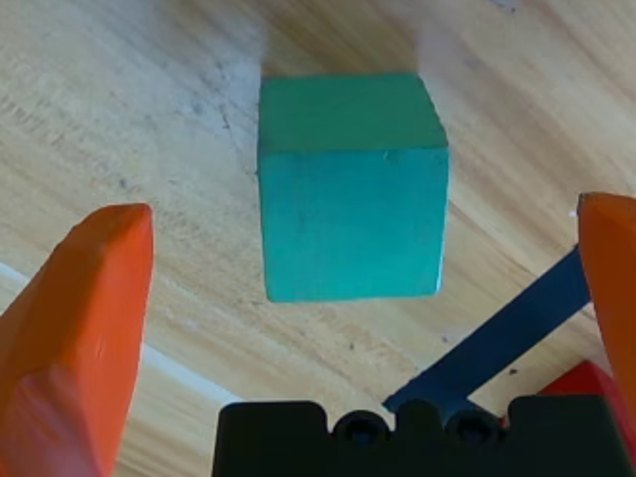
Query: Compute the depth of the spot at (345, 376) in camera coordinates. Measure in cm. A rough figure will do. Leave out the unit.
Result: 25
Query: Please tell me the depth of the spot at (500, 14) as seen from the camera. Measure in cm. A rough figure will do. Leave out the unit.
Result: 18
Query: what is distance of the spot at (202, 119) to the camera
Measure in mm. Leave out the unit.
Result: 194
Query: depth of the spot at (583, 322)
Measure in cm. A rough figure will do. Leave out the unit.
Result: 24
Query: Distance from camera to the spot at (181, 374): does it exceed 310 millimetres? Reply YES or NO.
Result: NO.
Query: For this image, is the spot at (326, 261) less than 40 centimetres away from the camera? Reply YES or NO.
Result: YES.
